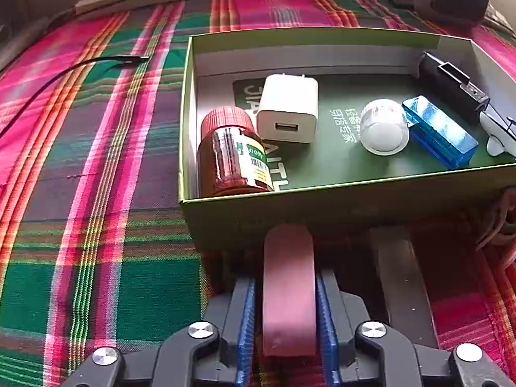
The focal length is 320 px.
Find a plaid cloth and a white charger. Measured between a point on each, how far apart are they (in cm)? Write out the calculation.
Plaid cloth: pixel (51, 252), depth ≈ 12.6 cm
White charger: pixel (287, 113), depth ≈ 16.3 cm
Offset across the image ≈ 13.9 cm
Depth offset = 16.3 − 12.6 = 3.7 cm
Straight-line distance = √(offset across the image² + depth offset²) = √(13.9² + 3.7²) = 14.4 cm
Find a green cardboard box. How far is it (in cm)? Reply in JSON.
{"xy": [335, 187], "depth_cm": 11.2}
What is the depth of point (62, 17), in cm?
33.7
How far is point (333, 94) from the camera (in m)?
0.210
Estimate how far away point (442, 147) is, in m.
0.169
